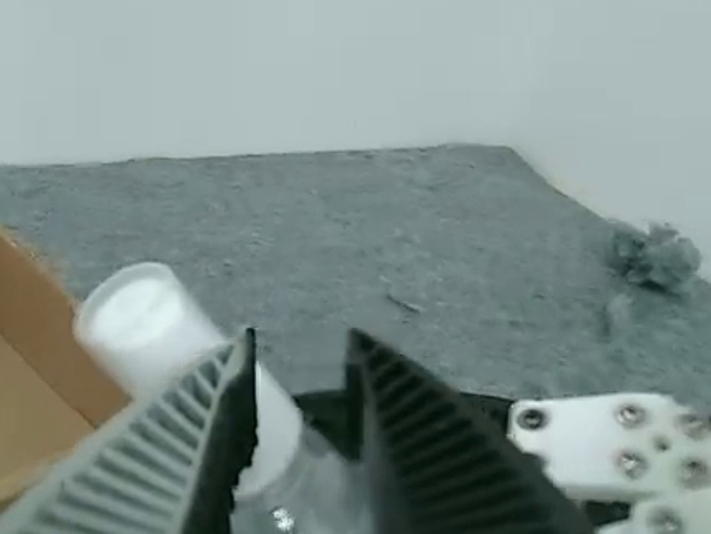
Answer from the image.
Query: Is the surface at (210, 128) less than 110 cm out from the lens?
Result: Yes.
Query: Depth order question: does the surface at (37, 163) come after the surface at (698, 113) going away from the camera?
Result: No.
Query: What's the 3D distance the surface at (475, 531) to the surface at (210, 128)?
Result: 62.9 cm.
Query: Pick the nearer of the surface at (128, 19) and the surface at (688, 92).
Result: The surface at (128, 19).
Query: how far away is the surface at (475, 531) from the camera in this shot
Result: 9.6 cm.
Query: the camera and the surface at (49, 143) more than 40 cm apart?
Result: Yes.
Query: Say how far the surface at (698, 113) is from the surface at (688, 92).
Result: 2.3 cm.
